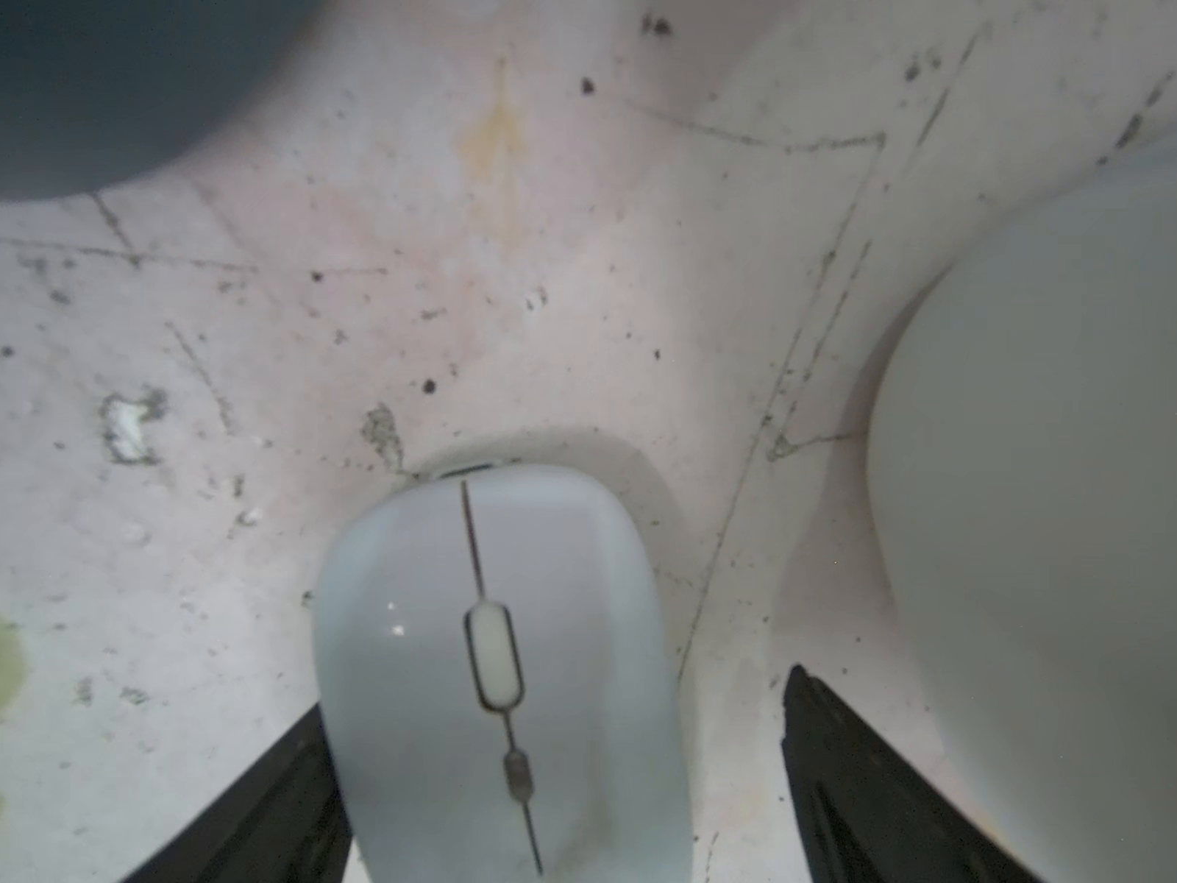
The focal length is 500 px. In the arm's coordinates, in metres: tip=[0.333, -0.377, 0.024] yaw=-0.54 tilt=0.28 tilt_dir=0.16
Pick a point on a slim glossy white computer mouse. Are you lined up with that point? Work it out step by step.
Slim glossy white computer mouse: at (492, 672)
Going straight down, the gripper lands at: (577, 710)
Gap right in the picture ≈ -0.015 m
Gap up in the picture ≈ 0.021 m
Picture right, in the arm's axes = (cos(yaw), sin(yaw)) = (cos(-0.54), sin(-0.54)) = (0.858, -0.514)
Picture up, in the arm's axes = (-sin(yaw), cos(yaw)) = (0.514, 0.858)
Move = gap right * picture right + gap up * picture up = -0.015 * (0.858, -0.514) + 0.021 * (0.514, 0.858) = (-0.002, 0.026) m
Goal = tip + move = (0.333, -0.377) + (-0.002, 0.026) = (0.331, -0.351) m
Length of the move = sqrt((-0.002)^2 + 0.026^2) = 0.026 m
Lined up (within 0.02 m)? 0.026 >= 0.02, so no
